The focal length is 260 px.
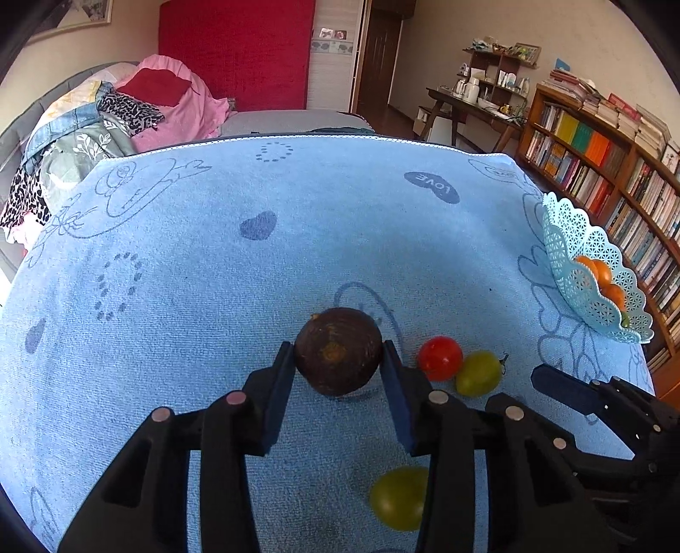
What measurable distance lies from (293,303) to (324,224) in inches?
3.26

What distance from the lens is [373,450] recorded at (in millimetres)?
115

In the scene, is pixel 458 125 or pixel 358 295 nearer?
pixel 358 295

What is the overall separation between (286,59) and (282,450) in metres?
3.072

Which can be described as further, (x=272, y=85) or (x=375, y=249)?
(x=272, y=85)

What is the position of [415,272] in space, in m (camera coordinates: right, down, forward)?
(0.061, -0.007, 0.197)

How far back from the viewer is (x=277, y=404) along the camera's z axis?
8.4cm

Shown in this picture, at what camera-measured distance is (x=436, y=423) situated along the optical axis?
6.8 cm

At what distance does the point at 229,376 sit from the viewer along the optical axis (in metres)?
0.130

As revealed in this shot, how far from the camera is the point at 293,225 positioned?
0.213m

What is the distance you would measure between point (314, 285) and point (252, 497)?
13.8cm

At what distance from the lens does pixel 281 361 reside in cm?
10.3

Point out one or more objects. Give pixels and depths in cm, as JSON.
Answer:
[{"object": "blue-clothed table", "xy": [297, 238], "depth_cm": 20.4}, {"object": "dark brown fruit", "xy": [338, 356], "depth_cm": 10.7}]

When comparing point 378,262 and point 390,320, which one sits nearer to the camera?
point 390,320

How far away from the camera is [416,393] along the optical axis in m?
0.080

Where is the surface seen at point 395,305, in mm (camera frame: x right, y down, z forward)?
(40, 17, 175)

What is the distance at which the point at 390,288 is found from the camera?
0.184 m

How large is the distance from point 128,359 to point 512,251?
1.131ft
